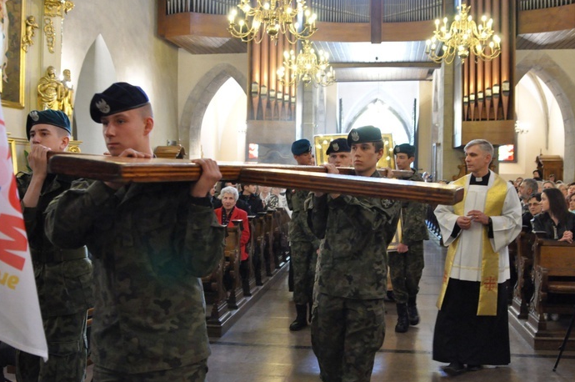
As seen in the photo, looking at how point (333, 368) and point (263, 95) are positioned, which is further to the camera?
point (263, 95)

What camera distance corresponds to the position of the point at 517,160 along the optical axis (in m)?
25.2

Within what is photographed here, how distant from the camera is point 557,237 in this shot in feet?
19.6

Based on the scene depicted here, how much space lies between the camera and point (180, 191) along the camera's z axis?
2.01m

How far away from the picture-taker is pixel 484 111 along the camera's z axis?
14871 millimetres

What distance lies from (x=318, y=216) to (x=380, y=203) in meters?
0.36

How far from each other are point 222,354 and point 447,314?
192cm

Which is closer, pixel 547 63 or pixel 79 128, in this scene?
pixel 79 128

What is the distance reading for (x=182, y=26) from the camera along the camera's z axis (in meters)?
14.7

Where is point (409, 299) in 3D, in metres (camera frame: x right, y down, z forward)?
(1.33, 1.17, 6.52)

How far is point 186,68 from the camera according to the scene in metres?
16.7

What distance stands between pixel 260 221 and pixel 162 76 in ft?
27.7

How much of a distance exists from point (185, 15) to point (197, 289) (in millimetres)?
13561

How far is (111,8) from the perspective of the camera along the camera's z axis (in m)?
12.1

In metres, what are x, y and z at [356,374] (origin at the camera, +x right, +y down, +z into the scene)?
(0.37, 1.00, 3.26)

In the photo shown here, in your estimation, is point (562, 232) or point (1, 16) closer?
point (562, 232)

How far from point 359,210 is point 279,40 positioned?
12557 mm

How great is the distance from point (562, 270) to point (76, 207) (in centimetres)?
481

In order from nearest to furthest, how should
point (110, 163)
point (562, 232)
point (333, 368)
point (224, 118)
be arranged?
point (110, 163) → point (333, 368) → point (562, 232) → point (224, 118)

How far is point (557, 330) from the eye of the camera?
5.53m

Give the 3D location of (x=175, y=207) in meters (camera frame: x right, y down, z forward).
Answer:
(-0.38, 0.05, 2.00)

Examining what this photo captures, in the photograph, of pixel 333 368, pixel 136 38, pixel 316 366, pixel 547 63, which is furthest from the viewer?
pixel 547 63

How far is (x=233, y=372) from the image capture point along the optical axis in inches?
185
